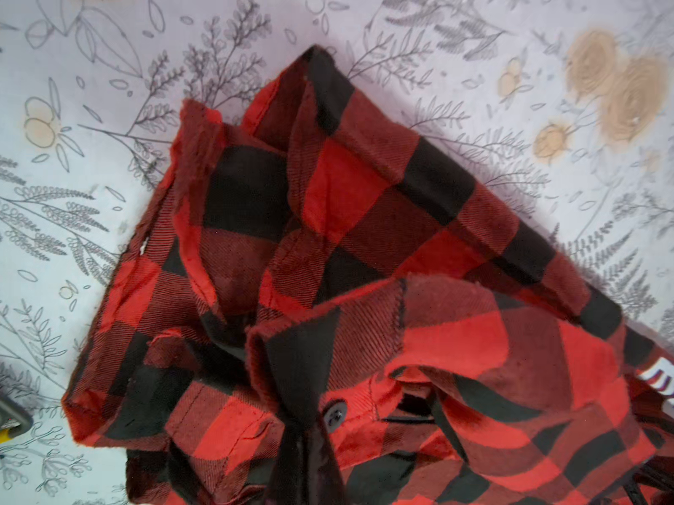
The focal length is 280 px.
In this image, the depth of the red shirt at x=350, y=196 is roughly 0.140 m.
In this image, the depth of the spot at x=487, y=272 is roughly 0.170 m.
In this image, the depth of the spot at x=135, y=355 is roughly 0.131 m.
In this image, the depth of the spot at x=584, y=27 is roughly 0.164 m.
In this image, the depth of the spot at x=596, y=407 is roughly 0.178 m.
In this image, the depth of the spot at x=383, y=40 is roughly 0.136 m.
